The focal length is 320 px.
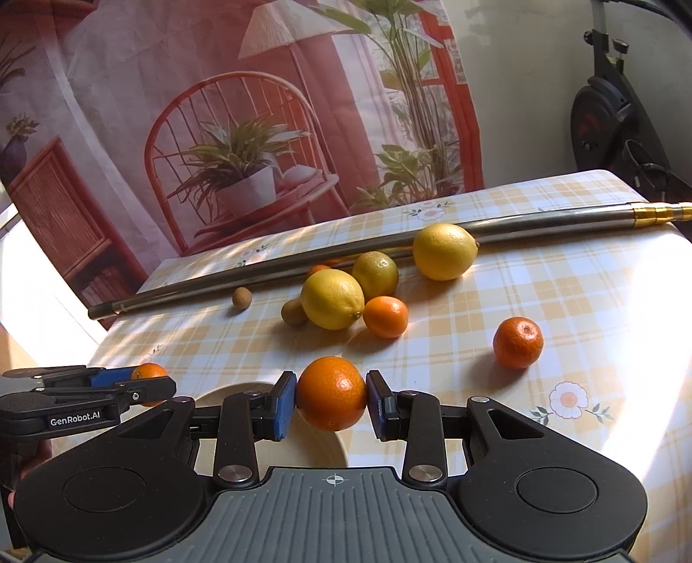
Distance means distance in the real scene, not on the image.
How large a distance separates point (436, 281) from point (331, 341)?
12.0 centimetres

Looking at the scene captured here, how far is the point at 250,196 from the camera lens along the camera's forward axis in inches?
28.02

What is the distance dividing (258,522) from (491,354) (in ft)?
0.76

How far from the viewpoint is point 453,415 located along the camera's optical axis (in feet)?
0.28

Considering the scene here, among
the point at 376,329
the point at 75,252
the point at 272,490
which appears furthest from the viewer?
the point at 75,252

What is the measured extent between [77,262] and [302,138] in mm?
623

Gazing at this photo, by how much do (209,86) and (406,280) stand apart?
23.32 inches

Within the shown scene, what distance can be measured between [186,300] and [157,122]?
41.2 cm

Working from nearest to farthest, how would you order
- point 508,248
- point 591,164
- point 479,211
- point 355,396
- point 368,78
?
point 355,396 → point 508,248 → point 479,211 → point 368,78 → point 591,164

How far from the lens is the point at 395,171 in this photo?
823mm

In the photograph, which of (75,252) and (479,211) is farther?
(75,252)

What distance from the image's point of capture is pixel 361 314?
29.0 centimetres

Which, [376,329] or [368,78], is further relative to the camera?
[368,78]

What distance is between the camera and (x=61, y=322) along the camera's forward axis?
0.97 m

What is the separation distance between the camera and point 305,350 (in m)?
0.31

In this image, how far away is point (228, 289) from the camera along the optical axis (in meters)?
0.44

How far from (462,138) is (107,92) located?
0.94 m

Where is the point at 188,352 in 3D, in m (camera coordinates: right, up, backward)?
(-0.180, -0.063, -0.374)

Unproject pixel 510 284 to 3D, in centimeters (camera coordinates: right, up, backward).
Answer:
(16.9, 1.7, -27.3)

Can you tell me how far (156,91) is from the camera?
0.50m

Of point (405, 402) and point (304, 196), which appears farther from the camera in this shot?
point (304, 196)

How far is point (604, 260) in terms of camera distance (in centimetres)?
24.1

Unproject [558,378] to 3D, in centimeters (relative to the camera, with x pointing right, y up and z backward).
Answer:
(16.7, -5.6, -19.1)
